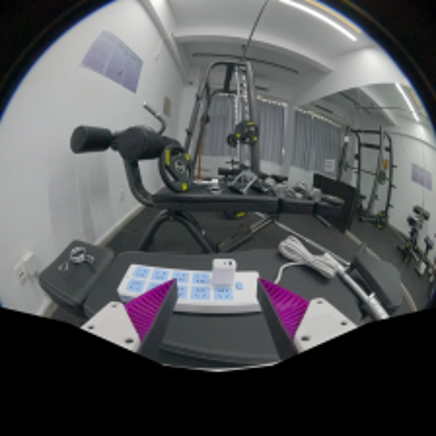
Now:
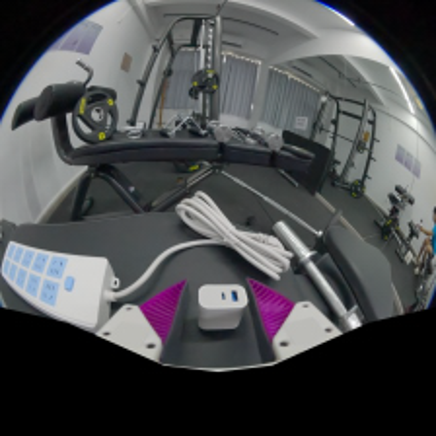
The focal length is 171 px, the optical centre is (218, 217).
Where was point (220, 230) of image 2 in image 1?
[305, 256]
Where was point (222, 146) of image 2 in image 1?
[281, 202]
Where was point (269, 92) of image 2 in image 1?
[297, 135]
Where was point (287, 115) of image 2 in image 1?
[315, 157]
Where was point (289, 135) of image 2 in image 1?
[319, 178]
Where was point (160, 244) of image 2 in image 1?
[273, 265]
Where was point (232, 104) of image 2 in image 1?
[265, 150]
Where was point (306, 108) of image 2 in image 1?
[331, 146]
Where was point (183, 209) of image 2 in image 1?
[283, 245]
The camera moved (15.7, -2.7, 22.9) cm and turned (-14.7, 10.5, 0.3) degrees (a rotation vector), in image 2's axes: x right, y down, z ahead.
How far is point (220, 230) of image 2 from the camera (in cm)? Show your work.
Match in image 1: (305, 256)
Lens distortion: too large to triangulate
Estimated depth ≈ 24.7 cm
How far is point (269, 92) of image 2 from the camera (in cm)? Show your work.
Match in image 1: (297, 135)
Lens distortion: too large to triangulate
Estimated depth ≈ 343.2 cm
